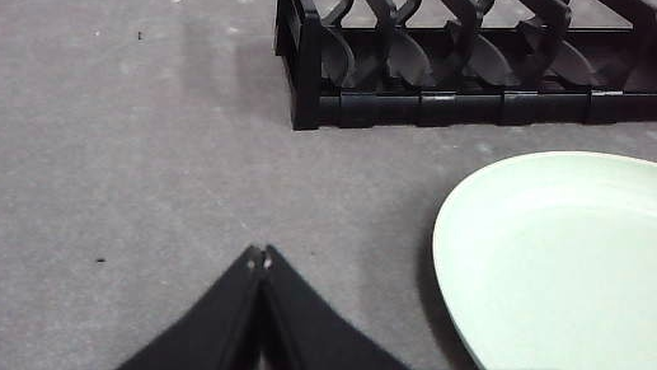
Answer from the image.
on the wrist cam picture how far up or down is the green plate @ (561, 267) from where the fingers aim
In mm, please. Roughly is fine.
down 78 millimetres
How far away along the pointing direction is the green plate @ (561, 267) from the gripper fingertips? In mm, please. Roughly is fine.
124 millimetres
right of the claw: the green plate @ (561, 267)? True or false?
true
